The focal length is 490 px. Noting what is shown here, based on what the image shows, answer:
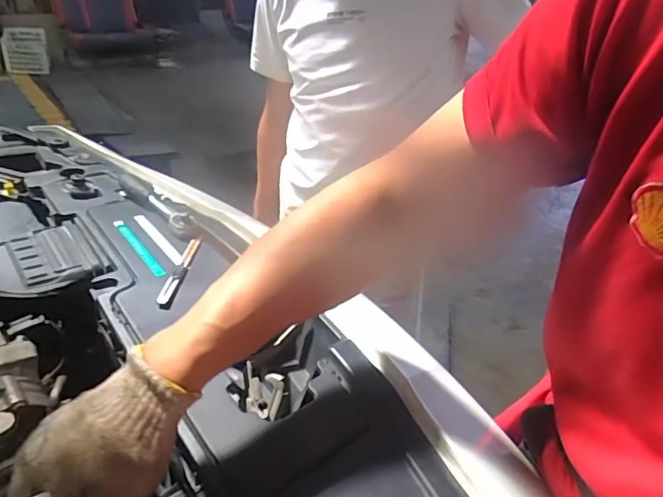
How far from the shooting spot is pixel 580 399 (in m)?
0.37

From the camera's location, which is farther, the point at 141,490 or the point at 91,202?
the point at 91,202

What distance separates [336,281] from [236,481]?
0.589ft

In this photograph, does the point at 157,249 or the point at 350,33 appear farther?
the point at 350,33

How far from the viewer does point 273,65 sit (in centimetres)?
91.5

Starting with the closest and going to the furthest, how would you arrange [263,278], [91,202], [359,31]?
1. [263,278]
2. [91,202]
3. [359,31]

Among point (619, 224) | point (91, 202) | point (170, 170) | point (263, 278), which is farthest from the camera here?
point (170, 170)

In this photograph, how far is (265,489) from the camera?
39.1 centimetres

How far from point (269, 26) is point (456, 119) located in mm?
603

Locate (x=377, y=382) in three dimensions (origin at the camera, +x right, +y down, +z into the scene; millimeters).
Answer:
(46, 133, 488)

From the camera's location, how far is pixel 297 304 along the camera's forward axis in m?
0.40

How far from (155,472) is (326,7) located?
709mm

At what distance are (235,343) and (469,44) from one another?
65.1 centimetres

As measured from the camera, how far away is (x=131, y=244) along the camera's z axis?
63.0 cm

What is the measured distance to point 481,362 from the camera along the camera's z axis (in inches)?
76.30

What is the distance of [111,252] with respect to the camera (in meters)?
0.62

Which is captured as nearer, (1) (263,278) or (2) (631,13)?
(2) (631,13)

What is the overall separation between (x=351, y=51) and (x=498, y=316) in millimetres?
1607

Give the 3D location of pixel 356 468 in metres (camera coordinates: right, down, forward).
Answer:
(0.021, 0.186, 0.416)

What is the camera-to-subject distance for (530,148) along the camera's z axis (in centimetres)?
29.7

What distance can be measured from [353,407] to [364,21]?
582 mm

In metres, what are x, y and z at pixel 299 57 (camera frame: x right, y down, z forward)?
(-0.055, -0.328, 0.843)

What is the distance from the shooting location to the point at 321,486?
0.40m
